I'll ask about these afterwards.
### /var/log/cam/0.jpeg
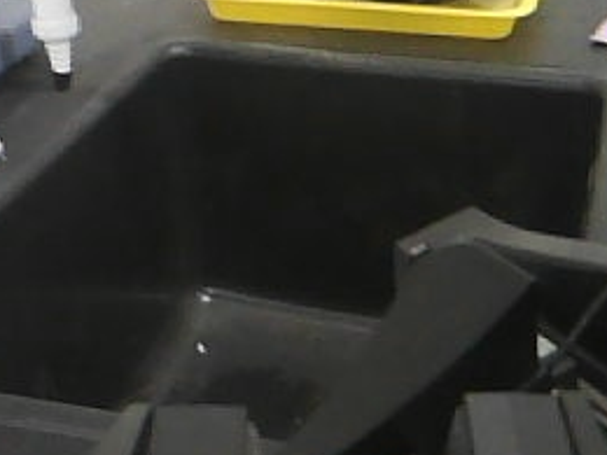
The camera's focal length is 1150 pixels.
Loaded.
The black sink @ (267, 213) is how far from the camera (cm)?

around 104.8 cm

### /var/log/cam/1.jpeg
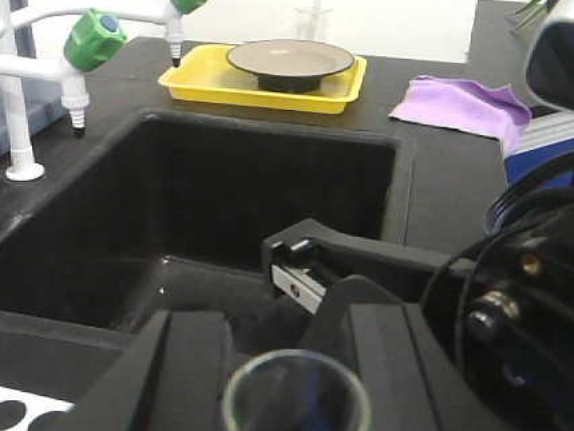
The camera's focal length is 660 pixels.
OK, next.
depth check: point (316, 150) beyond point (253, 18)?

no

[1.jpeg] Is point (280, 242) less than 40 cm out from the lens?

yes

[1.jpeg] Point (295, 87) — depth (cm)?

around 108.7 cm

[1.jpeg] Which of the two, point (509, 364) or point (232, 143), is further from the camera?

point (232, 143)

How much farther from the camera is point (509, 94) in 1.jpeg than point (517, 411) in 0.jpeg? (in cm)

94.4 cm

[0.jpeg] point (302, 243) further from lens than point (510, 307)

yes

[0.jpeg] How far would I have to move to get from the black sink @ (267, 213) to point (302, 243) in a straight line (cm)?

around 4.2 cm

